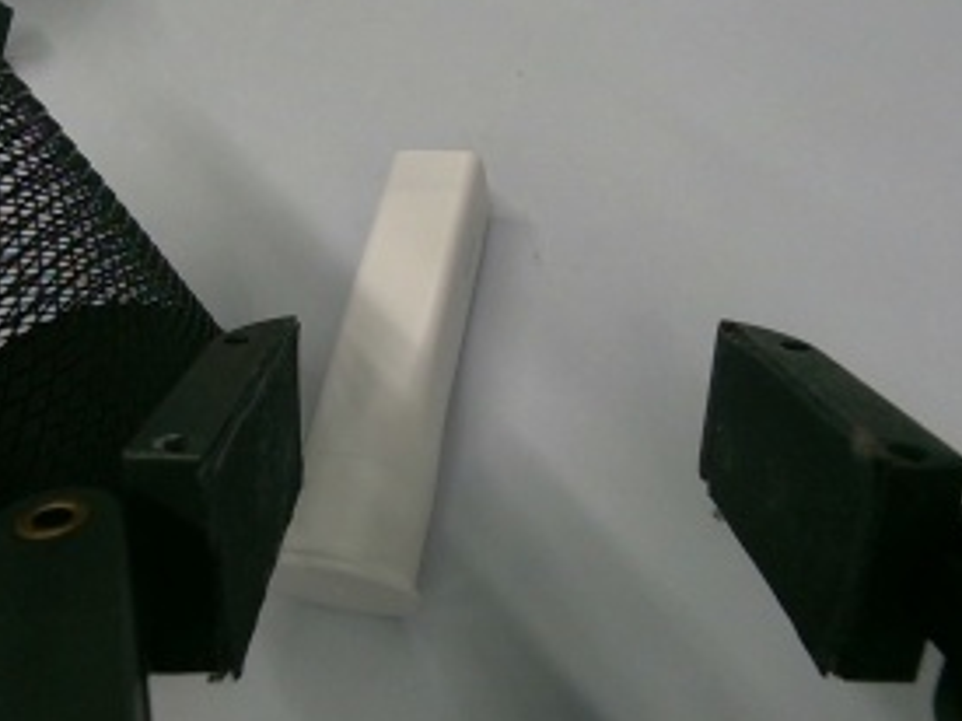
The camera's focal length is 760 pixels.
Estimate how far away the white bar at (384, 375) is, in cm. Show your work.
Real size: about 2.3 cm
Endpoints: (329, 365), (453, 389)
Size in the image = sqrt((453 - 329)^2 + (389 - 365)^2) = 126 px
Distance = focal length * real size / size in the image = 760 * 2.3 / 126 = 13.9 cm
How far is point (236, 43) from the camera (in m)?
0.224
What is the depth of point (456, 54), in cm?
20.3
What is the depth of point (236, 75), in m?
0.215
